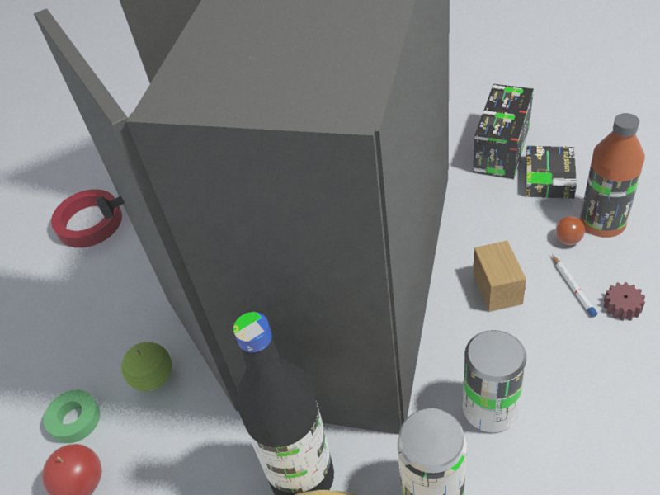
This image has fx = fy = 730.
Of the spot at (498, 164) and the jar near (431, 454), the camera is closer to the jar near (431, 454).
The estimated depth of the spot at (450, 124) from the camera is 1228 mm.
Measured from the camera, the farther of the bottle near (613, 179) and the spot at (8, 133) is the spot at (8, 133).
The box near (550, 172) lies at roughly 1088 mm from the camera.
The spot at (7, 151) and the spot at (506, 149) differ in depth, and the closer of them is the spot at (506, 149).
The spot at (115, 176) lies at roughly 777 mm from the camera.
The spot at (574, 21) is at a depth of 1380 mm.
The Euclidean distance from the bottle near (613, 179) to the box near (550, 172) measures 148 mm.
